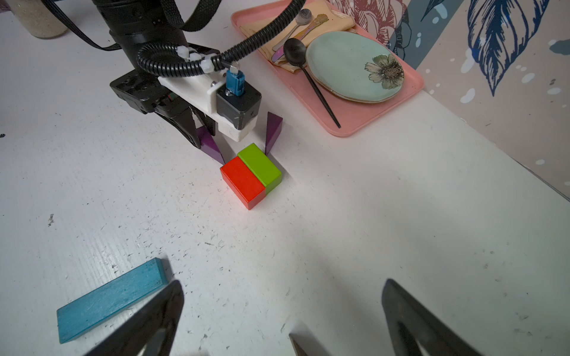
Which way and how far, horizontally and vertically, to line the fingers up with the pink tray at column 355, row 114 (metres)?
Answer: Right by 0.13 metres and up by 0.02 metres
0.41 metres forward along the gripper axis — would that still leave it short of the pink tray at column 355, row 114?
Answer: No
